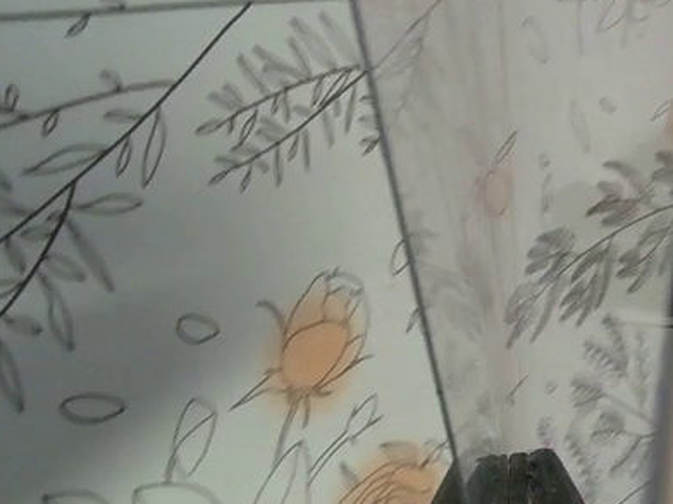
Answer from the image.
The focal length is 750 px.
Query: I want to know how far pixel (611, 317) is from the camera. (in inches) Just the number.
Result: 7.0
Query: Say the depth of pixel (43, 11). (in inches) Just the number.
Result: 3.5
Query: What's the z-distance of pixel (35, 9) from the camera? (in inches) Just the number.
Result: 3.5
Query: How far back from pixel (73, 372) is pixel (398, 136) along the optical axis? (in inches) Just the number.
Result: 1.2
Query: Estimate depth: pixel (166, 200). (in inches) Just the number.
Result: 4.0
Query: How far does the camera sit from pixel (381, 164)? (in inches) Just the number.
Result: 4.9
